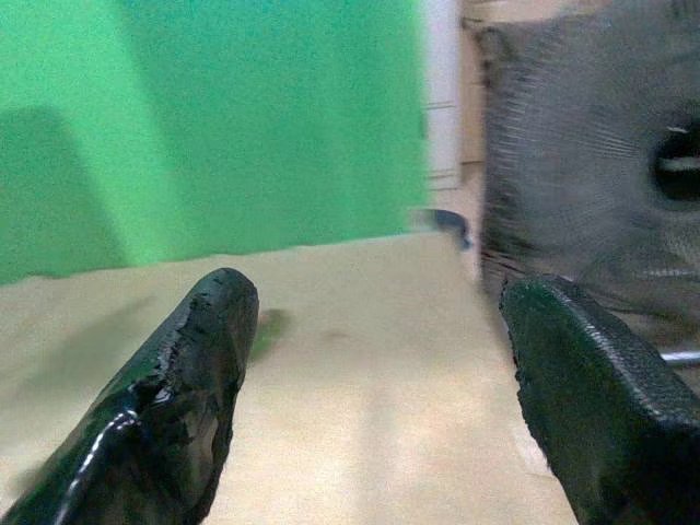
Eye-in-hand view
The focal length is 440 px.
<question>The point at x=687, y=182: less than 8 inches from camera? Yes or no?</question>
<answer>no</answer>
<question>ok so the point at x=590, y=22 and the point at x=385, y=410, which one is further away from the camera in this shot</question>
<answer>point at x=590, y=22</answer>
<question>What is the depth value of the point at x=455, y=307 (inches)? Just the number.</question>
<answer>13.7</answer>
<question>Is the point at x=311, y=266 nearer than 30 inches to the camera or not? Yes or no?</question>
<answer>yes</answer>
